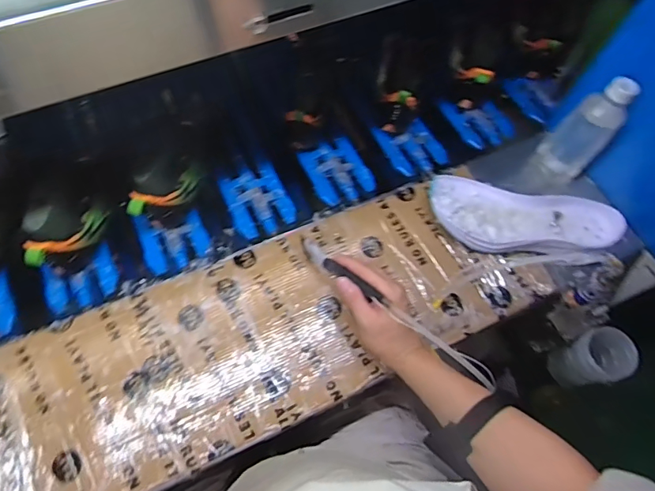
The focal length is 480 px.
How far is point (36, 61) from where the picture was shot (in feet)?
2.600

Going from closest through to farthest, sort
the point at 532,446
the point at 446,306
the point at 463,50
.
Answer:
the point at 532,446 → the point at 446,306 → the point at 463,50

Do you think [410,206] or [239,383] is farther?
[410,206]

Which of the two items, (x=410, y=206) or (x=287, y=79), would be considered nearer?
(x=410, y=206)

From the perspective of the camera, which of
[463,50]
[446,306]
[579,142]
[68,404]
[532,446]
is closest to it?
[532,446]

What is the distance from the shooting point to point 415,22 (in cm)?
88.5

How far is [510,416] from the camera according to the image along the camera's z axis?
524 mm

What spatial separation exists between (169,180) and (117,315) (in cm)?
19.4

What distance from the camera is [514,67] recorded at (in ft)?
3.185

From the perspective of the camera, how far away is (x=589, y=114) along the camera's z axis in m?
0.683

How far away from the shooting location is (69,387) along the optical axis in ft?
1.880

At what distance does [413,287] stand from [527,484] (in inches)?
10.53

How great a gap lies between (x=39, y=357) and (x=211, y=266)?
0.238 metres

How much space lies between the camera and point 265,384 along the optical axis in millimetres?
600

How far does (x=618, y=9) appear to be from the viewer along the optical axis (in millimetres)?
689

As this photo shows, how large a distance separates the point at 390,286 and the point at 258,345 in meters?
0.187

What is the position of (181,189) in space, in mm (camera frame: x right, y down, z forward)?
(-210, -81, 670)

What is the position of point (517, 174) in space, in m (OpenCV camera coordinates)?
(0.329, -0.124, 0.847)

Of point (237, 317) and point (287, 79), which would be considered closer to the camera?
point (237, 317)

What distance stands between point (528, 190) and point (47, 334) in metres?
0.777

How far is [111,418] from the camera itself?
0.563 metres

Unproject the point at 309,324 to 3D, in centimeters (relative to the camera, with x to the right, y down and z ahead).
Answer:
(-2.5, 10.5, 63.8)

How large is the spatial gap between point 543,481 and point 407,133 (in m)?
0.573
